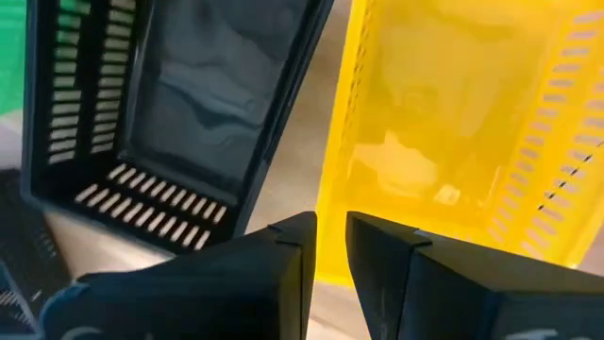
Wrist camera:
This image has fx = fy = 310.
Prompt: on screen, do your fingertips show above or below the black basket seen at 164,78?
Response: below

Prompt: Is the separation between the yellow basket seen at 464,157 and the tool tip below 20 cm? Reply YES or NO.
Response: YES

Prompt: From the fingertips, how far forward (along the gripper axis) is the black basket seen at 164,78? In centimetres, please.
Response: 11.3 cm

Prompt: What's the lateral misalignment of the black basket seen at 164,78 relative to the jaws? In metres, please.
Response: 0.103 m to the left

